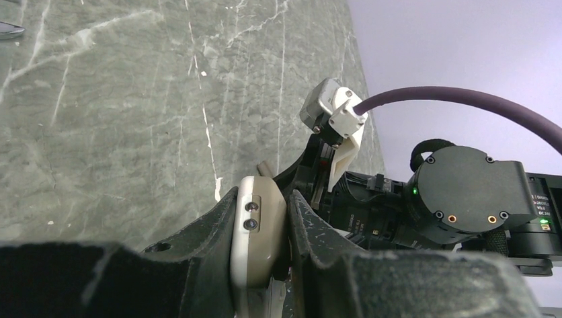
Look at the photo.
Would you say the point at x=95, y=37 is behind the point at x=506, y=134, depth-wise, from the camera's view?

No

Find the distance between the point at x=335, y=265 and the camera. [inches] Leave out the unit.

1.6

Would you say the point at x=469, y=262 sits under 2 inches away from the camera?

Yes

How far from the camera would you say the point at x=337, y=92 is? [inches] Leave out the unit.

8.5

Looking at this photo, what's the depth of the point at x=314, y=107? [inches] Leave out the unit.

8.0

depth of the point at x=15, y=71
[inches] Leave out the unit.

7.6

